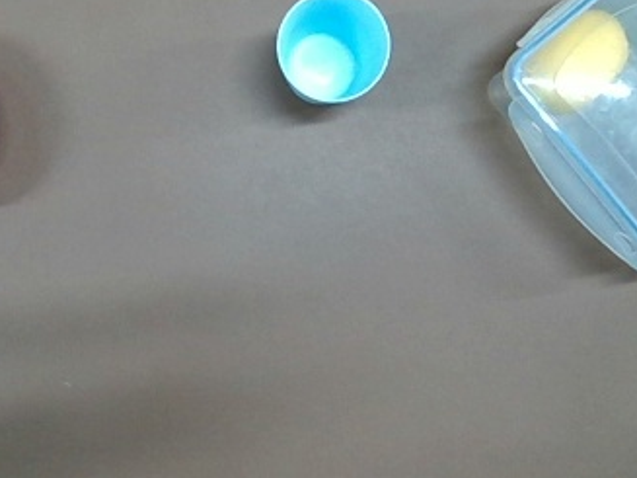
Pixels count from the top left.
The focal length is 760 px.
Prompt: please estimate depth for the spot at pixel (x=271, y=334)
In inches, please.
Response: Roughly 23.4in from the viewpoint.

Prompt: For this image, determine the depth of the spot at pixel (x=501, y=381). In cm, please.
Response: About 61.4cm.

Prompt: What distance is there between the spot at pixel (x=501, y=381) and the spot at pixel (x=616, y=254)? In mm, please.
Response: 135mm or so.

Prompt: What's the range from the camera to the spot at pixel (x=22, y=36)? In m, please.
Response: Depth: 0.567m.

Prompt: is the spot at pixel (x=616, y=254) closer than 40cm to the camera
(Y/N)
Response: N

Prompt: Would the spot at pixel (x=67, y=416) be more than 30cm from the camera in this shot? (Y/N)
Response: Y

